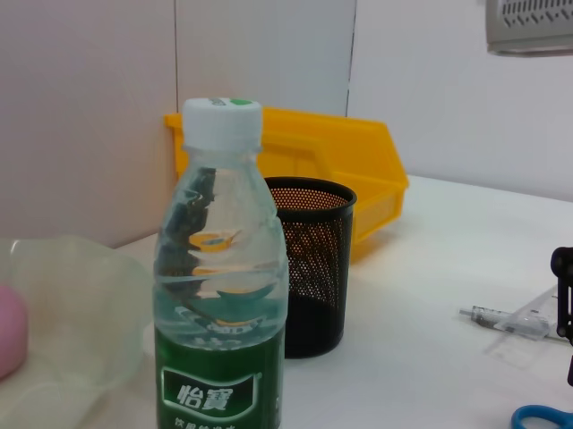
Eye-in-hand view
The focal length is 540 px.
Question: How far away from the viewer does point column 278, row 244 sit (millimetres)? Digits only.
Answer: 226

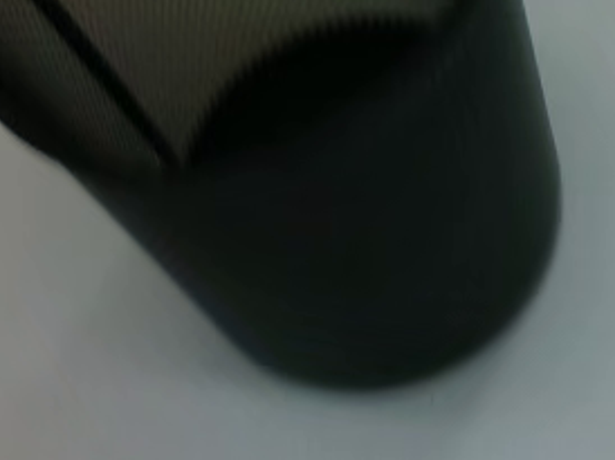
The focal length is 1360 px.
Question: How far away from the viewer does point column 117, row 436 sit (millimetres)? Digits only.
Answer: 284

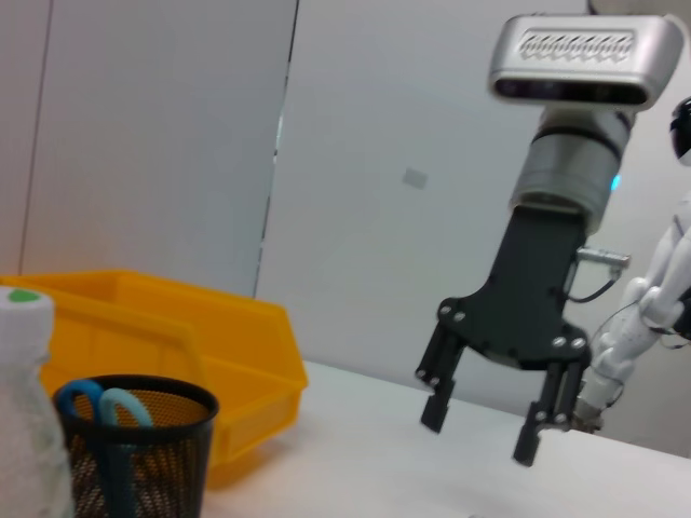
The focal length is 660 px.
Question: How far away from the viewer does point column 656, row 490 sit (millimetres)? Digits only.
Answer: 623

